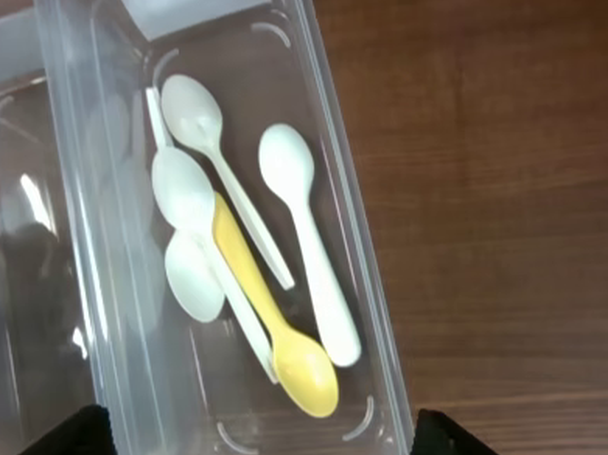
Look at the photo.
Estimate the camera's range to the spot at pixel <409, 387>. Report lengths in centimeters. 31 cm.
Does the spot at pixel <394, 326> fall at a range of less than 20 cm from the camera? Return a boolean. False
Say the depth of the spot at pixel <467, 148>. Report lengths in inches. I'd estimate 13 in.
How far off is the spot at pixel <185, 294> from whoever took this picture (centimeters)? I'd estimate 33 cm.
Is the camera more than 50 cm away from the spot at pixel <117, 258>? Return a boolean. False
